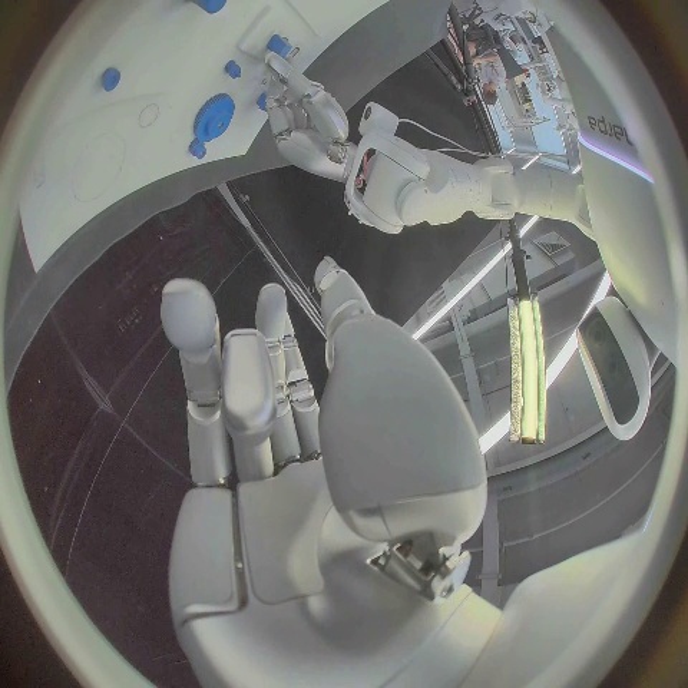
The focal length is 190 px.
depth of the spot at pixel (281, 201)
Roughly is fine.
The spot at pixel (281, 201) lies at roughly 41 inches from the camera.
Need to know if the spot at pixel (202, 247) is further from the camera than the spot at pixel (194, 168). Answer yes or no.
yes
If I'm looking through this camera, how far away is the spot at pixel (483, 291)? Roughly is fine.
The spot at pixel (483, 291) appears at a camera distance of 113 inches.
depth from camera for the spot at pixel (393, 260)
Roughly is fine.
Along the camera's viewing axis, the spot at pixel (393, 260) is 51 inches out.
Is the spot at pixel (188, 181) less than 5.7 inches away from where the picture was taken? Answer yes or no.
no
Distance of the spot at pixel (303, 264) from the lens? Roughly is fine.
The image puts the spot at pixel (303, 264) at a depth of 49 inches.
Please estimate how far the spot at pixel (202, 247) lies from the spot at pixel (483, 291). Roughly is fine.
The real-world distance between the spot at pixel (202, 247) and the spot at pixel (483, 291) is approximately 155 inches.
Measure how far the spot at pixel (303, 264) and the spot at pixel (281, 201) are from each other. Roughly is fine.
Measured point to point, the spot at pixel (303, 264) and the spot at pixel (281, 201) are 14 inches apart.
